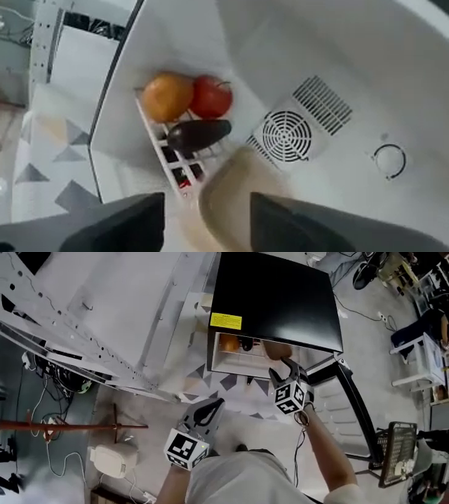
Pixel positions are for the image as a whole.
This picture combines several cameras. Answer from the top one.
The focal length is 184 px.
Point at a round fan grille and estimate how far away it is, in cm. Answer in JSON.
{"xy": [284, 135], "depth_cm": 27.4}
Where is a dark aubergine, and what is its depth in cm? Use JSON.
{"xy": [199, 135], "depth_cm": 25.2}
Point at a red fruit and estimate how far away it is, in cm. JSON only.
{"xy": [210, 96], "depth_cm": 30.3}
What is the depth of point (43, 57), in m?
0.395
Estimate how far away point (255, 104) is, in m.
0.322
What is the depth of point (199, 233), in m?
0.144
